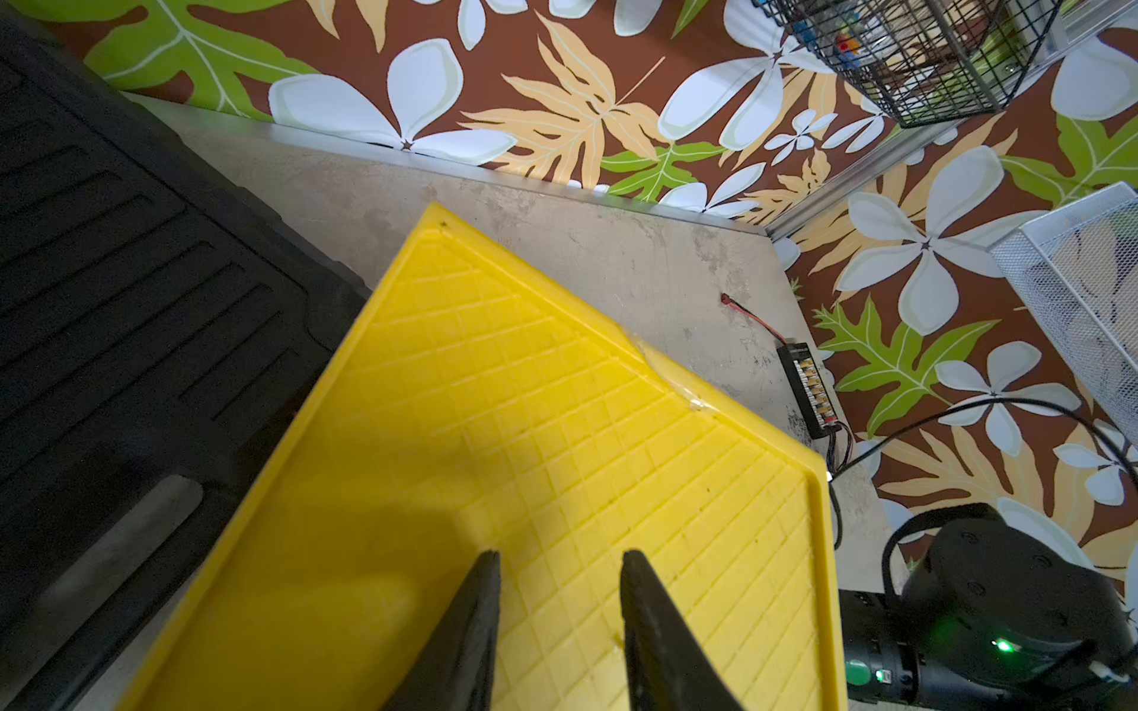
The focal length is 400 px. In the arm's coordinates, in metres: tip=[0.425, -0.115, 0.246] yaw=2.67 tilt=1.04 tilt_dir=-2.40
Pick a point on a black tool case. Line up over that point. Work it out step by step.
Black tool case: pixel (124, 277)
Spot straight below the gripper: (549, 573)
Gap right in the image ~ -0.159 m
Gap up in the image ~ 0.119 m
Image right, in the arm's axes = (cos(yaw), sin(yaw)) = (cos(2.67), sin(2.67)) = (-0.891, 0.454)
Image up, in the arm's axes = (-sin(yaw), cos(yaw)) = (-0.454, -0.891)
Move = gap right * image right + gap up * image up = -0.159 * (-0.891, 0.454) + 0.119 * (-0.454, -0.891) = (0.088, -0.178) m
New position = tip + move = (0.425, -0.115) + (0.088, -0.178) = (0.513, -0.293) m
Distance to move = sqrt(0.088**2 + (-0.178)**2) = 0.199 m
Lined up to begin with (within 0.02 m)? 0.199 >= 0.02, so no
